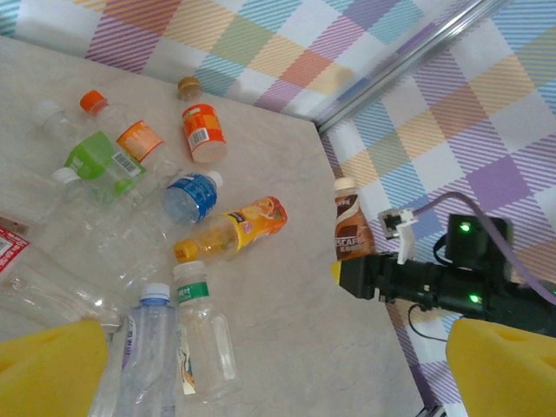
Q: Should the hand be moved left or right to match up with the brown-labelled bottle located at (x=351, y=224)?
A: right
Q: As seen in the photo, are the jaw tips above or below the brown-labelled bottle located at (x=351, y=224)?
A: below
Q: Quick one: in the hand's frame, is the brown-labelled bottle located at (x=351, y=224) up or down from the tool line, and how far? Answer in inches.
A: down 6.7
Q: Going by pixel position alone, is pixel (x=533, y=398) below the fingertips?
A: yes
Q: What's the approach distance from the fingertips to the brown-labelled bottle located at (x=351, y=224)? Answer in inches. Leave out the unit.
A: 14.8
